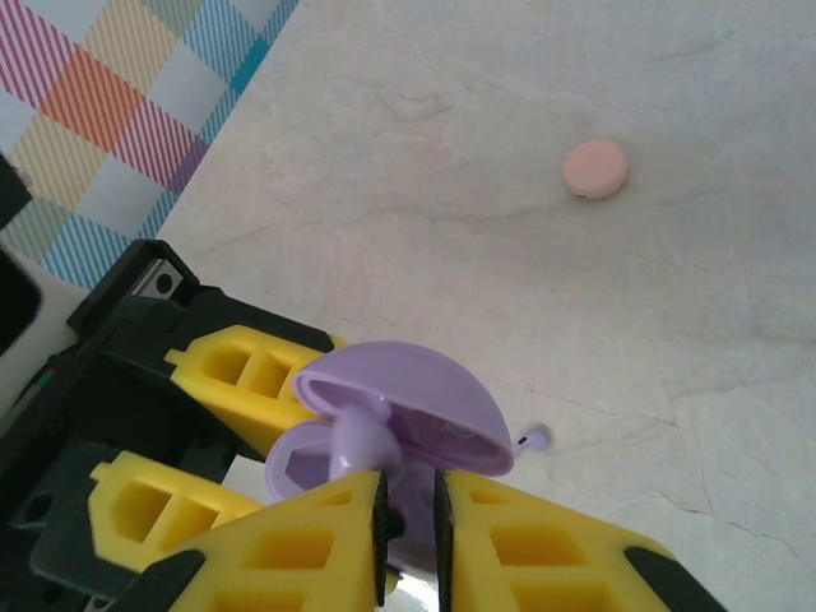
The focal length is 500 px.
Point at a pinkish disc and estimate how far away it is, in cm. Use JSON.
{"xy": [596, 170], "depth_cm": 39.4}
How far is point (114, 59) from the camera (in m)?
0.599
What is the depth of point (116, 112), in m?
0.623
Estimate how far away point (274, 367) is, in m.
0.124
